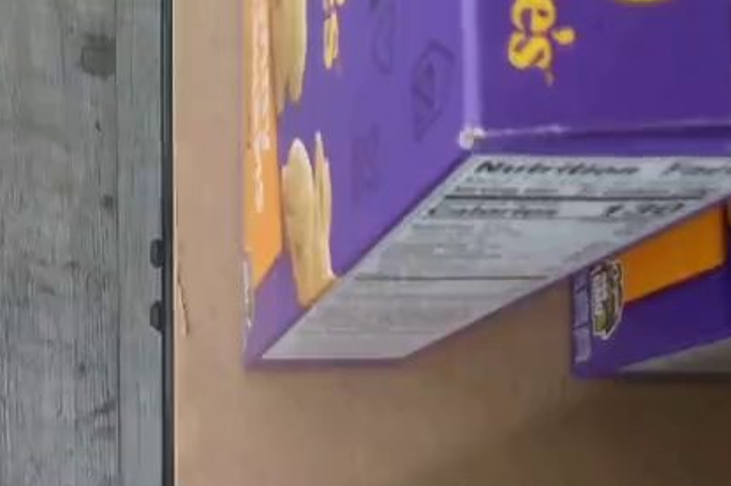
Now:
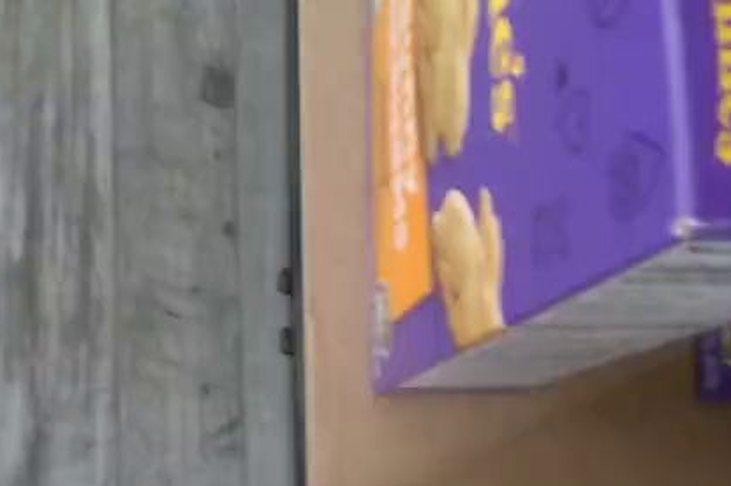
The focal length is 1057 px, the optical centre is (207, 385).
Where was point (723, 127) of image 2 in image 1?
[516, 29]
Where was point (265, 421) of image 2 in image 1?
[143, 403]
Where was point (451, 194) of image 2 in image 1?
[295, 144]
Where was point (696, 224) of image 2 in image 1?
[483, 134]
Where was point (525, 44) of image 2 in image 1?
out of view
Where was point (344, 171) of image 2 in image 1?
[216, 139]
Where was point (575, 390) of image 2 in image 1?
[448, 367]
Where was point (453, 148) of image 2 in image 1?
[296, 95]
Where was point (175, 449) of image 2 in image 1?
[48, 432]
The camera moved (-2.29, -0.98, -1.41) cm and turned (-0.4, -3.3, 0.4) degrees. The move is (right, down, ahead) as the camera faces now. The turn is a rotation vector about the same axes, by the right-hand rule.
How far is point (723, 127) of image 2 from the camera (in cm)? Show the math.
Same point in image 1: (516, 29)
Lens distortion: small
Without the rotation = (516, 29) rotated by (0.4, 3.3, -0.4) degrees = (582, 12)
Shift in x = 582 - 723 = -141 px
Pixels from centre = 582 - 207 = 375 px
Depth = (focal length * move right - pixels from centre * move ahead) / shift = (1057 * (-2.29) - 375 * (-1.41)) / (-141) = (-2420.53 - (-528.75)) / (-141) = -1891.78 / (-141) = 13.4 cm
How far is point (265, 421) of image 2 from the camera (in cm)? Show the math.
Same point in image 1: (143, 403)
Lens distortion: small
Without the rotation = (143, 403) rotated by (0.4, 3.3, -0.4) degrees = (204, 396)
Shift in x = 204 - 265 = -61 px
Pixels from centre = 204 - 207 = -3 px
Depth = (focal length * move right - pixels from centre * move ahead) / shift = (1057 * (-2.29) - (-3) * (-1.41)) / (-61) = (-2420.53 - 4.23) / (-61) = -2424.76 / (-61) = 39.8 cm
